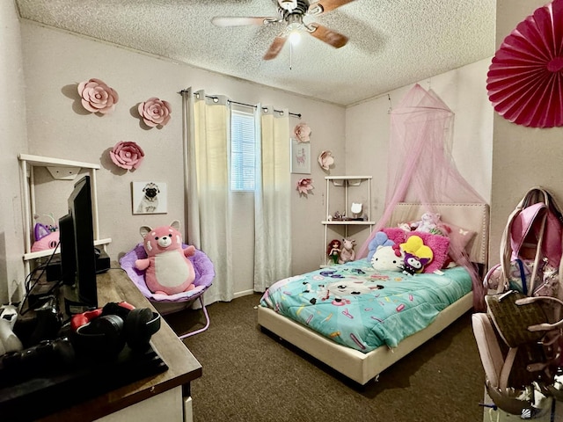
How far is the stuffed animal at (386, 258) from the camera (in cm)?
268.8
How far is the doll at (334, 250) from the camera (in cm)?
392.2
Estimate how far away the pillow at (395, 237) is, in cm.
298.0
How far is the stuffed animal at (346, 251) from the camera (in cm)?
388.1
